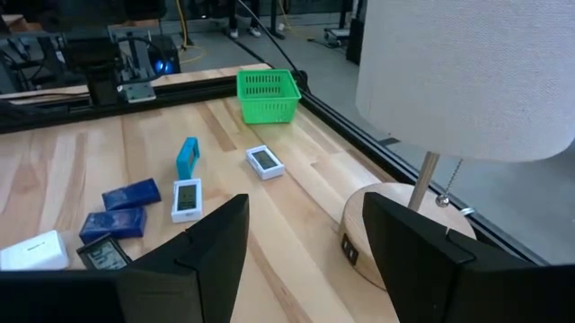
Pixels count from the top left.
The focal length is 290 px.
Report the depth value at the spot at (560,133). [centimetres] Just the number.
16.7
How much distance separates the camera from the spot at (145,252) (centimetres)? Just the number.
31.5
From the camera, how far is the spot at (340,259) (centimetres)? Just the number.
31.8
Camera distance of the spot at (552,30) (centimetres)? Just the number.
13.9
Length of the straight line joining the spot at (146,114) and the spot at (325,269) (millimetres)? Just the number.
457
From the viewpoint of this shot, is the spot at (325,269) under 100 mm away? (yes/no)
no
